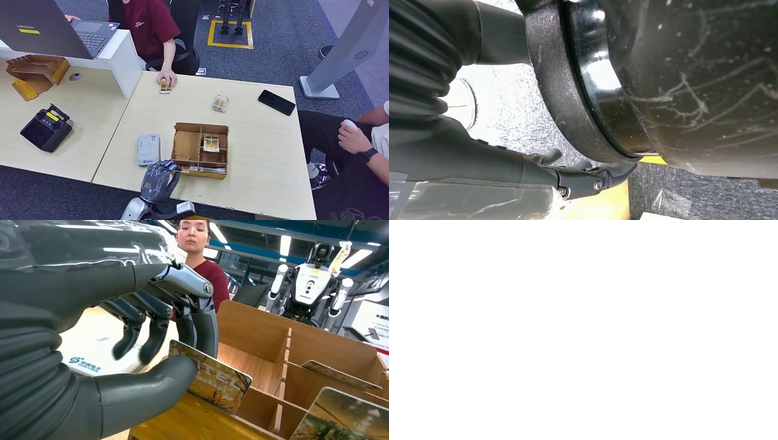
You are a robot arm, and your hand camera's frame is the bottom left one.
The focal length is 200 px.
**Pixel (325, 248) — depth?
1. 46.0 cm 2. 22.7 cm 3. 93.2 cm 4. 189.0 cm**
4. 189.0 cm

